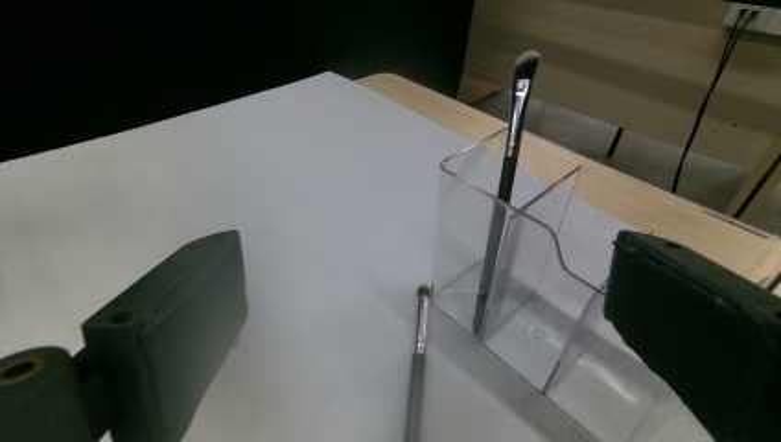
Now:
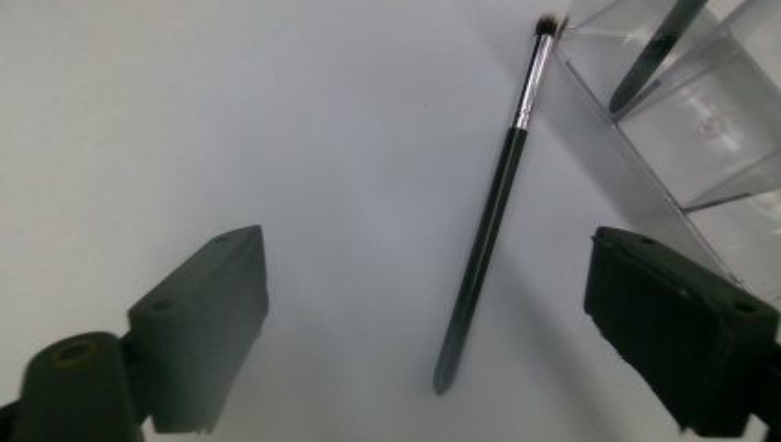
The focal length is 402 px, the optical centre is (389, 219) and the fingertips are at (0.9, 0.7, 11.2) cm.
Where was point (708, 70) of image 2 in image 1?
[522, 305]
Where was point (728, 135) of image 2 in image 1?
[550, 337]
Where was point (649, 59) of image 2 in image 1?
[481, 303]
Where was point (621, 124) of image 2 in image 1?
[485, 343]
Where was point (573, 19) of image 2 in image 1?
[436, 285]
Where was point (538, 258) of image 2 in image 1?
out of view
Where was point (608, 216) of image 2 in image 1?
[497, 407]
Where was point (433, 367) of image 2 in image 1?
out of view
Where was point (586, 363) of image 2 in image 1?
out of view
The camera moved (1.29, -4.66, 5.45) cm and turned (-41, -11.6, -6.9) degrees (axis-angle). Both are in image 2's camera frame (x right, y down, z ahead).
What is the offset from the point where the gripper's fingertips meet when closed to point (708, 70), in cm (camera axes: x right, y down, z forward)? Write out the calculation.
Match in image 1: (522, 305)
Lens distortion: small
With the camera's turn undone = (522, 305) rotated by (41, 11.6, 6.9) degrees = (650, 16)
Disparity in x = 650 - 708 = -58 px
Pixels from centre = 650 - 389 = 261 px
Depth = (focal length * move right - pixels from centre * move ahead) / disparity = (402 * 1.29 - 261 * 5.45) / (-58) = (518.58 - 1422.45) / (-58) = -903.87 / (-58) = 15.6 cm
Right of the camera = (x - centre x) * depth / focal length = (708 - 389) * 15.6 / 402 = 12.4 cm
Down from the camera = (y - centre y) * depth / focal length = (70 - 219) * 15.6 / 402 = -5.8 cm
From the fingertips = (right, down, depth) - fingertips = (12.4, -5.8, 15.6) - (0.9, 0.7, 11.2) = (11.5, -6.5, 4.4) cm
Would the fingertips close on that exact spot? no
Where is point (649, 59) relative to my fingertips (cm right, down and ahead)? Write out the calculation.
Match in image 1: (481, 303)
Lens distortion: small
With the camera's turn undone = (481, 303) rotated by (41, 11.6, 6.9) degrees = (599, 8)
Disparity in y = 8 - 59 = -51 px
Pixels from centre = 8 - 219 = -211 px
Depth = (focal length * move down - pixels from centre * move ahead) / disparity = (402 * (-4.66) - (-211) * 5.45) / (-51) = (-1873.32 - (-1149.95)) / (-51) = -723.37 / (-51) = 14.2 cm
Right of the camera = (x - centre x) * depth / focal length = (649 - 389) * 14.2 / 402 = 9.2 cm
Down from the camera = (y - centre y) * depth / focal length = (59 - 219) * 14.2 / 402 = -5.7 cm
From the fingertips = (right, down, depth) - fingertips = (9.2, -5.7, 14.2) - (0.9, 0.7, 11.2) = (8.3, -6.4, 3.0) cm
Would the fingertips close on that exact spot? no
